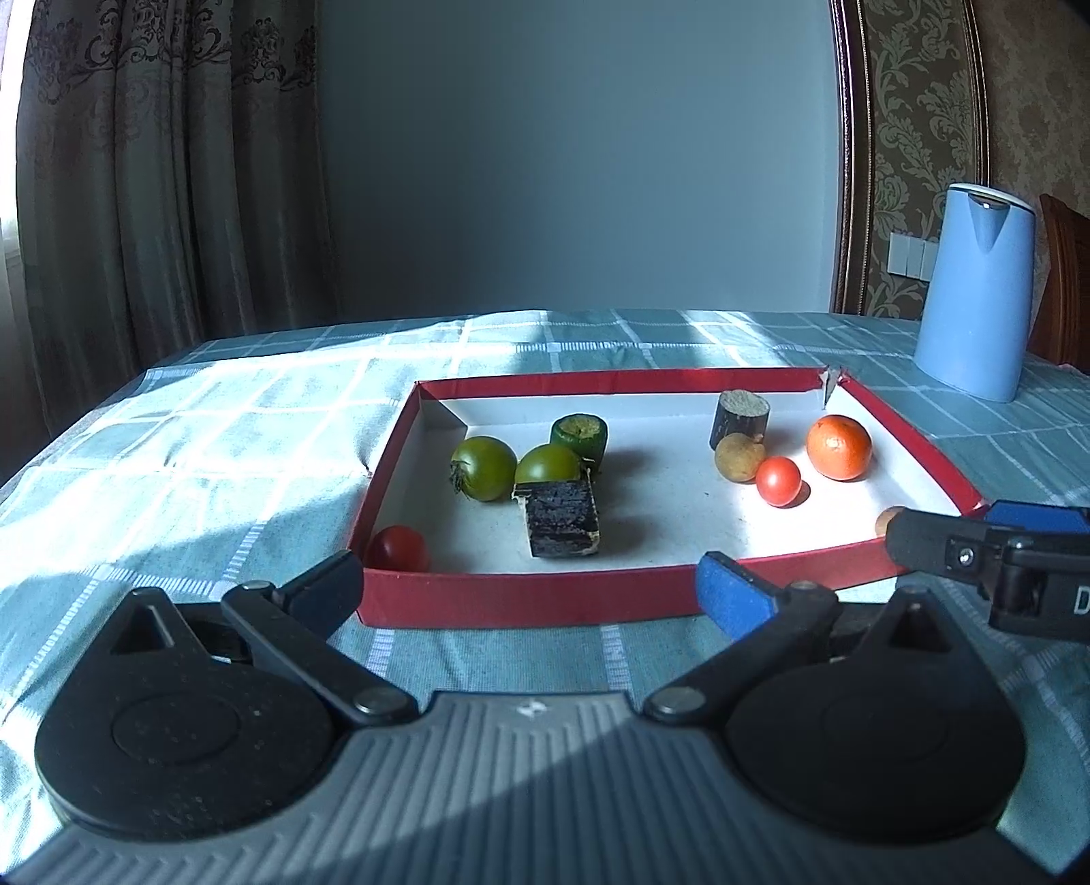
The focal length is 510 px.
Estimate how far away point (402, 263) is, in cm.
119.1
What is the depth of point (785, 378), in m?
0.348
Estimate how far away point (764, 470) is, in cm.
25.4
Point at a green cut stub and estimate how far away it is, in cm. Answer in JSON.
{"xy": [578, 436], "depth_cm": 26.8}
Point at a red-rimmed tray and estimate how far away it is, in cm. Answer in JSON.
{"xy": [531, 601], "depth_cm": 17.8}
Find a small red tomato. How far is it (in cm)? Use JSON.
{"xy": [400, 547], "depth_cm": 20.4}
